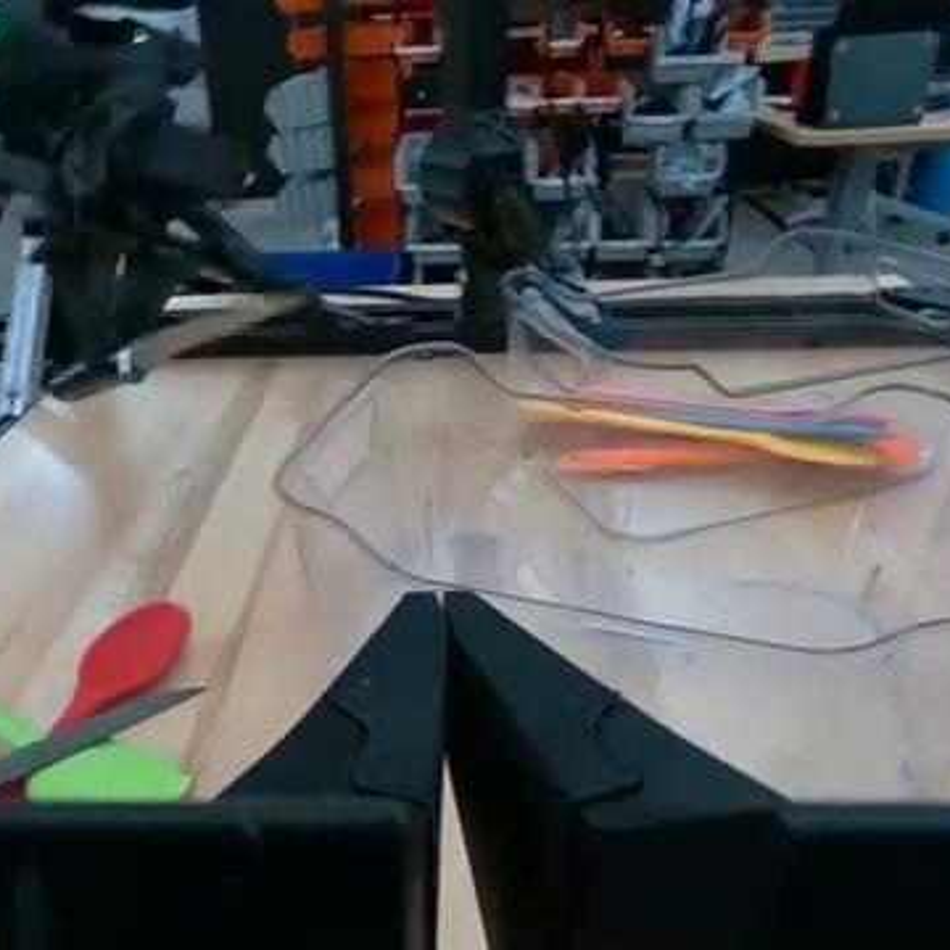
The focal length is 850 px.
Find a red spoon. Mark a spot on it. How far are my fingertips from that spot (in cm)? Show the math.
Where the fingertips would meet: pixel (434, 623), depth ≈ 10.9 cm
Red spoon: pixel (133, 650), depth ≈ 39.2 cm
Ahead = object depth − fingertip depth = 39.2 − 10.9 = 28.3 cm
Right of the fingertips ≈ -11.1 cm
Down from the fingertips ≈ 6.1 cm
Straight-line distance = √(ahead² + right² + down²) = √(28.3² + (-11.1)² + 6.1²) = 31.0 cm
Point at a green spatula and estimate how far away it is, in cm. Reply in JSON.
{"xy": [117, 774], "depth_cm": 31.8}
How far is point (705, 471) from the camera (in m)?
0.522
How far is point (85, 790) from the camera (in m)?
0.314
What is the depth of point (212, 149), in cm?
46.7
